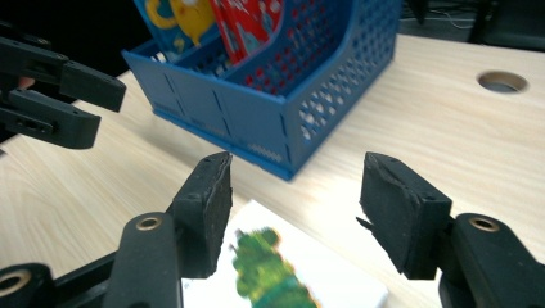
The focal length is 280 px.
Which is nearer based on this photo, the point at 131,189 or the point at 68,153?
the point at 131,189

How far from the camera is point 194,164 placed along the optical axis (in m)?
0.321

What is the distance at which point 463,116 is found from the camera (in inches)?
12.05

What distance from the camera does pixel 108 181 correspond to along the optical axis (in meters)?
0.326

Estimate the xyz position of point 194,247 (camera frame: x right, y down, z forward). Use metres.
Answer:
(-0.019, 0.023, 0.068)

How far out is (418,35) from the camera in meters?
1.693

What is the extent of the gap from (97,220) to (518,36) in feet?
3.474

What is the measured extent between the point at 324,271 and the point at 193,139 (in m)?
0.229

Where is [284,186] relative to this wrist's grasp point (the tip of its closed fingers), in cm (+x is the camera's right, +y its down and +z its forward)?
(0.4, 2.7, 16.7)

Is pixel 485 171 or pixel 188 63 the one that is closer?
pixel 485 171

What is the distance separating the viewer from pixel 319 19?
0.366m

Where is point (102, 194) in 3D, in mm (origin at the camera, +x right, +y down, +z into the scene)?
(-191, 46, 313)

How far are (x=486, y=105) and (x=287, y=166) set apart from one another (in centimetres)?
23.8

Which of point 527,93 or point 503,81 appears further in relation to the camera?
point 503,81

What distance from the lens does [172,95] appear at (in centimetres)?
33.5

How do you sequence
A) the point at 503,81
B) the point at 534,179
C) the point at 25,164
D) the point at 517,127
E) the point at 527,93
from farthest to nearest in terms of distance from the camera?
the point at 25,164
the point at 503,81
the point at 527,93
the point at 517,127
the point at 534,179

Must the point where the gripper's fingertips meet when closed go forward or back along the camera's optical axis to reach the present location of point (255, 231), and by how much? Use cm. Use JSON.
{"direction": "forward", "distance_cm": 12.1}

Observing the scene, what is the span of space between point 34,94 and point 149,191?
173 mm

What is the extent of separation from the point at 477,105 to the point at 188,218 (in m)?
0.361

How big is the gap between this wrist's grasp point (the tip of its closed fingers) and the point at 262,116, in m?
0.140

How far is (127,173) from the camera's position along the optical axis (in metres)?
0.330

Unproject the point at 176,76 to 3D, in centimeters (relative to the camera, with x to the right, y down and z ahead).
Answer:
(-10.1, -8.2, 29.6)

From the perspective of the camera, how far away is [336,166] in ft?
0.941

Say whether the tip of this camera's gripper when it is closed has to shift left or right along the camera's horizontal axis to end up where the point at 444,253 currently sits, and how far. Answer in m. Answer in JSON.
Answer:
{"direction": "right", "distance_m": 0.033}

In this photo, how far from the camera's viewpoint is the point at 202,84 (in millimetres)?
273

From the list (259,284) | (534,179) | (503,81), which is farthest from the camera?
(503,81)

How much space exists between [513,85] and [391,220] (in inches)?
14.99
